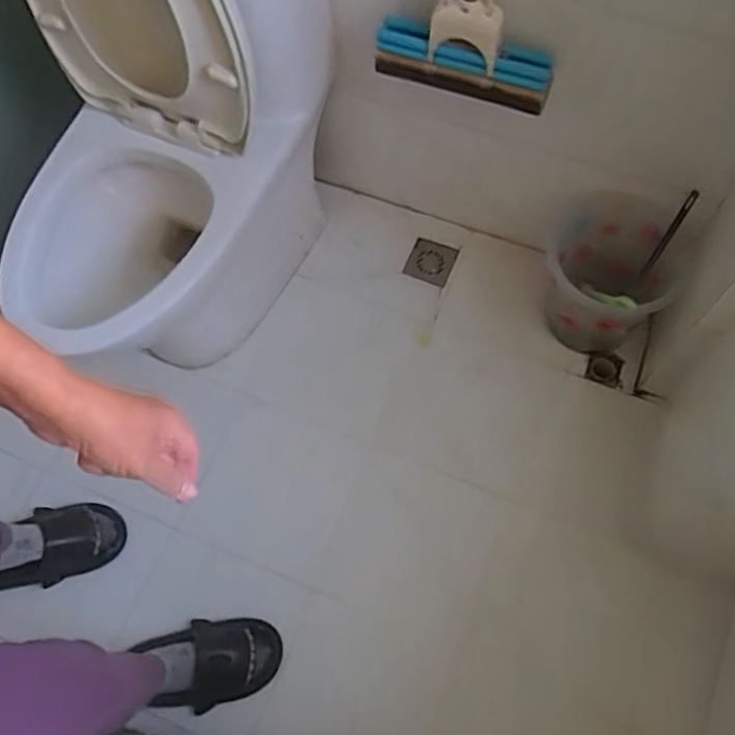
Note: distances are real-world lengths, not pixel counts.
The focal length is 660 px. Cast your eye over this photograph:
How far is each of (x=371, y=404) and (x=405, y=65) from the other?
0.638m

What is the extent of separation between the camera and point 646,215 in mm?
1180

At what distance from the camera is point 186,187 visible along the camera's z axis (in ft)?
3.949

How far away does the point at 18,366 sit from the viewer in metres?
0.417

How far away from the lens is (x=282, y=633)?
1.201 metres

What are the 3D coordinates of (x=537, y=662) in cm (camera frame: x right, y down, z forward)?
(31.0, 53.7, 117.4)

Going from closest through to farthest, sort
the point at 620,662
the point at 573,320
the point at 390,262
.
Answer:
the point at 620,662 < the point at 573,320 < the point at 390,262

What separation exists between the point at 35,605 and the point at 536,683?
910mm

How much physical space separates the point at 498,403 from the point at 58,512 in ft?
2.848

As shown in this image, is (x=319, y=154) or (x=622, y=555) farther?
(x=319, y=154)

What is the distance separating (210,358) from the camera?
1.361m

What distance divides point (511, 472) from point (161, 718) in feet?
2.514

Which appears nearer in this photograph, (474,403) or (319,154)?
(474,403)

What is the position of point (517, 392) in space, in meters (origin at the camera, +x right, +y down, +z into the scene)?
(0.305, 0.052, 1.326)

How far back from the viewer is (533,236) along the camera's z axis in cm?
137.2

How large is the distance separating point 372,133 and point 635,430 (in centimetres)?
80.8

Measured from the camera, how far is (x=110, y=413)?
45.9 centimetres

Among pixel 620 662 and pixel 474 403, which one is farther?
pixel 474 403

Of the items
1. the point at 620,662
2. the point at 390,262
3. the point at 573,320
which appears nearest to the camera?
the point at 620,662

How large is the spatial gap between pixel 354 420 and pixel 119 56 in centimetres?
75.6

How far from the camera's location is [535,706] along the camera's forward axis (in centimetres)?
114.2

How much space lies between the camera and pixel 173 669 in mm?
1087

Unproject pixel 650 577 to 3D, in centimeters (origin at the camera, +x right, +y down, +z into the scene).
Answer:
(51.2, 38.0, 116.3)
